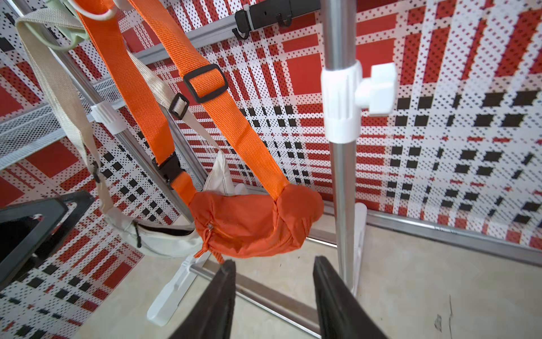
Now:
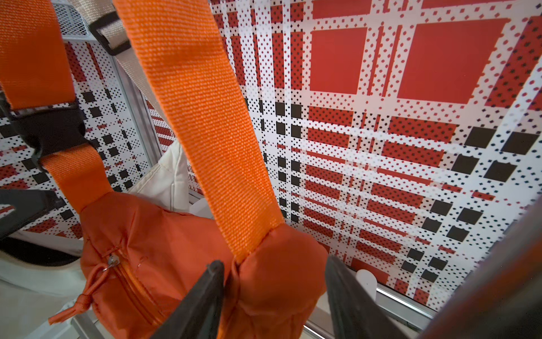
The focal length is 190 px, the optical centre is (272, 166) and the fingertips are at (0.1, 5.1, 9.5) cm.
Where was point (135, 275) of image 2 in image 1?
[223, 231]
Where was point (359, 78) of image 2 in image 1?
[322, 82]
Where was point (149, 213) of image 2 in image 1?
[217, 199]
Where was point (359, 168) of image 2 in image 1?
[339, 137]
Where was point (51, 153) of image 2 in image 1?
[172, 180]
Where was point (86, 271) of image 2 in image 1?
[201, 233]
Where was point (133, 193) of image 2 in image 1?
[205, 190]
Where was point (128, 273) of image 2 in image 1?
[219, 231]
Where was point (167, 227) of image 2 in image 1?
[230, 204]
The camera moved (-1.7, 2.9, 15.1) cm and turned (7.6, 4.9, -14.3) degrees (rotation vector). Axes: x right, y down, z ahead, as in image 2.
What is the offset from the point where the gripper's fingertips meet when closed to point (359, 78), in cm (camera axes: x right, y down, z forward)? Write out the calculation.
In image 1: (322, 82)
Lens distortion: small
With the camera's turn undone = (322, 82) rotated by (-7.6, -4.9, 14.3) degrees = (318, 124)
Parallax in y = 124 - 78 = 46 px
Pixels from centre = 124 - 166 = -42 px
Depth = (focal length * move down - pixels from centre * move ahead) / parallax = (190 * 2.9 - (-42) * 15.1) / 46 = (551 - (-634.2)) / 46 = 1185.2 / 46 = 25.8 cm
Right of the camera: about 11.7 cm
Down from the camera: about -11.1 cm
From the fingertips = (right, down, depth) - fingertips = (11.7, -11.1, 25.8) - (0.1, 5.1, 9.5) = (11.6, -16.2, 16.3) cm
Would the fingertips close on that exact spot? no
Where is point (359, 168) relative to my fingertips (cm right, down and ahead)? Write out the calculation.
In image 1: (339, 137)
Lens distortion: small
With the camera's turn undone = (339, 137) rotated by (-7.6, -4.9, 14.3) degrees = (323, 177)
Parallax in x = 323 - 359 = -36 px
Pixels from centre = 323 - 272 = 51 px
Depth = (focal length * move right - pixels from centre * move ahead) / parallax = (190 * (-1.7) - 51 * 15.1) / (-36) = (-323 - 770.1) / (-36) = -1093.1 / (-36) = 30.4 cm
Right of the camera = (x - centre x) * depth / focal length = (359 - 272) * 30.4 / 190 = 13.9 cm
Down from the camera = (y - centre y) * depth / focal length = (168 - 166) * 30.4 / 190 = 0.3 cm
From the fingertips = (right, down, depth) - fingertips = (13.9, 0.3, 30.4) - (0.1, 5.1, 9.5) = (13.8, -4.8, 20.9) cm
Would the fingertips close on that exact spot? no
